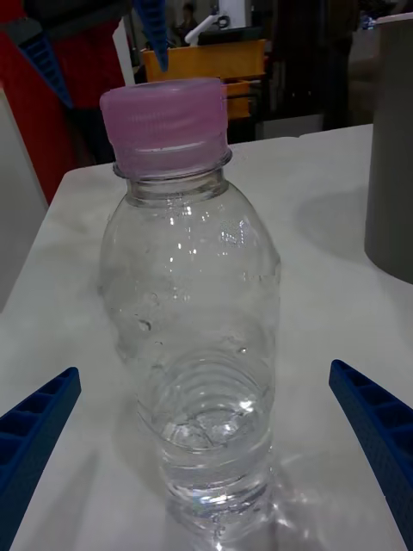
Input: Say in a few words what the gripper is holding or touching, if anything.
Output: Nothing; its fingers are open.
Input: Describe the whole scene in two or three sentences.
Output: A clear plastic bottle with a pink cap and some clear liquid inside stands on a white table, with blue gripper fingers visible at the edges of the view. Part of a grey, round-sided container is on the right. The background is dim and blurry, with a red surface on the left and a yellow-orange object behind the table.
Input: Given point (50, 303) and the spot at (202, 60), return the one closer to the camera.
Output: Point (50, 303)
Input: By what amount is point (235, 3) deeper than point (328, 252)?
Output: 198.0 centimetres
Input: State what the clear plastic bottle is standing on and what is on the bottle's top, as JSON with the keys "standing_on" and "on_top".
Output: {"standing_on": "white table", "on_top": "pink cap"}
